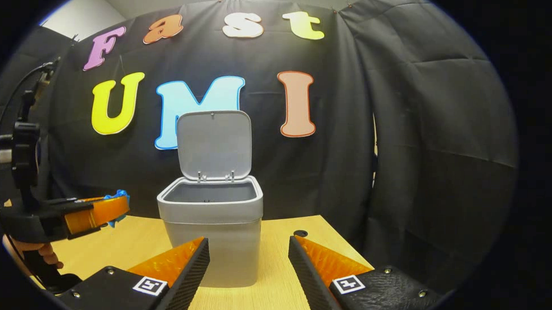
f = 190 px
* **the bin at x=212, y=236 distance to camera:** 0.252 m
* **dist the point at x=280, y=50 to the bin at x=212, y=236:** 0.783 m
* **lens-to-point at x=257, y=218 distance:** 0.267 m
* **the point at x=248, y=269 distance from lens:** 0.288 m
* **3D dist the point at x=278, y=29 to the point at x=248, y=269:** 0.999 m
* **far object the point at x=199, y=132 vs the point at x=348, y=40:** the point at x=348, y=40
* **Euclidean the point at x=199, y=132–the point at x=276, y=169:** 0.376 m
